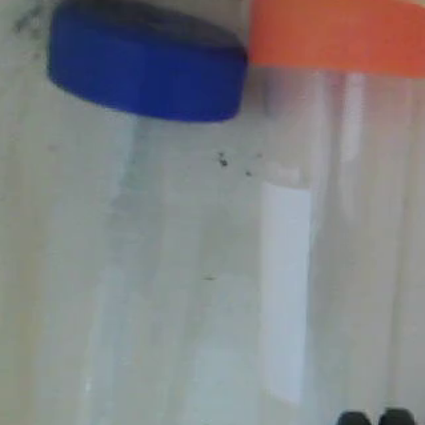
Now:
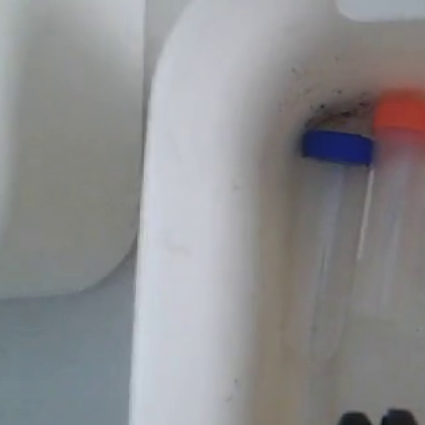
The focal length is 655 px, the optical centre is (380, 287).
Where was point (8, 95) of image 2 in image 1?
out of view
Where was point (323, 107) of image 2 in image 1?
out of view
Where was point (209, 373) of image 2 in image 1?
out of view
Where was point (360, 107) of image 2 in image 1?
out of view
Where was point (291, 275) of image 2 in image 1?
[38, 351]
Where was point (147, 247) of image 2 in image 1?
out of view
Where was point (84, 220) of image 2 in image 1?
out of view
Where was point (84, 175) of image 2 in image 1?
out of view
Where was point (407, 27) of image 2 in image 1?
out of view
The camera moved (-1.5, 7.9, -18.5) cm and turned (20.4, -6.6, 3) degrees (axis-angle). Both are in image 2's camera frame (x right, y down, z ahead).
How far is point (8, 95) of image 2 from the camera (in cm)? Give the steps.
In image 1: out of view, so can't triangulate
Depth by eye ≈ 22.8 cm
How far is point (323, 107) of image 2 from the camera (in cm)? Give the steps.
In image 1: out of view, so can't triangulate
Depth by eye ≈ 31.4 cm
